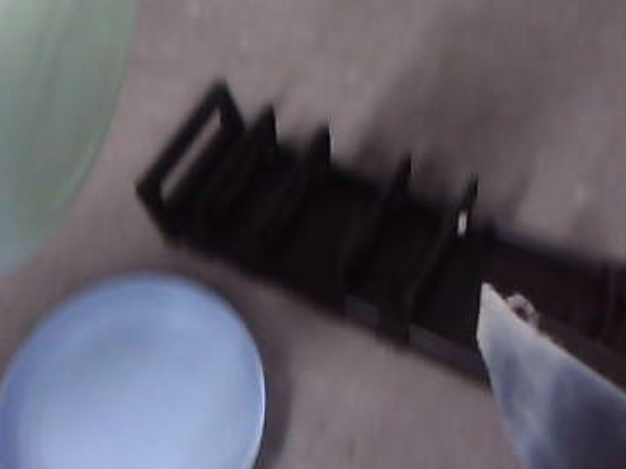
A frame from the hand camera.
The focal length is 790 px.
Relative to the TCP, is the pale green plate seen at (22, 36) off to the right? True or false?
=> false
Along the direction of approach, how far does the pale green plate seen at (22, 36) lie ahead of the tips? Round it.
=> about 20 cm
